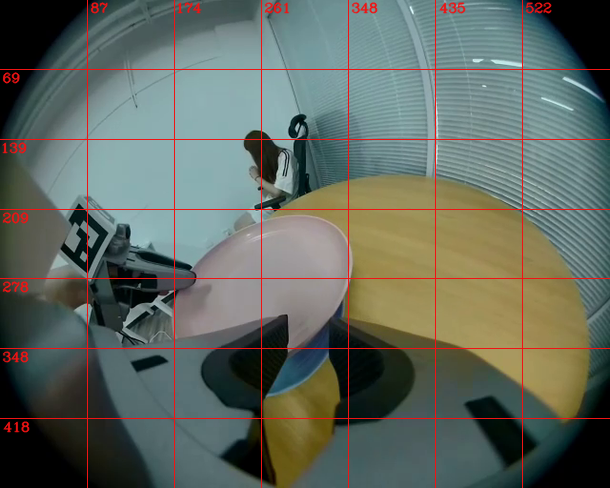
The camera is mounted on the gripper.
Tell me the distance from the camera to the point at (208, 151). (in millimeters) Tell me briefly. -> Roughly 1086 mm from the viewpoint.
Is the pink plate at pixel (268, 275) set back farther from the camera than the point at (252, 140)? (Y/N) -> N.
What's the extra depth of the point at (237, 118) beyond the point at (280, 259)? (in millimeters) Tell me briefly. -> 840 mm, approximately.
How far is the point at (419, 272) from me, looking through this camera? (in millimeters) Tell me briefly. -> The camera is 213 mm from the point at (419, 272).
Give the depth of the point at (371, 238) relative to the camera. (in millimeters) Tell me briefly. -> 311 mm.
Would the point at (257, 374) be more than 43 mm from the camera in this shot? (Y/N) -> Y.
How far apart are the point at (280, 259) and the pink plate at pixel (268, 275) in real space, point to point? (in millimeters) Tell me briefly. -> Roughly 28 mm in a straight line.
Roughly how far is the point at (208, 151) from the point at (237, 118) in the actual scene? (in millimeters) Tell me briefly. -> About 428 mm, straight-line.
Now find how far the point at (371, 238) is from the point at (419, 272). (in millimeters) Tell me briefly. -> That's roughly 127 mm.
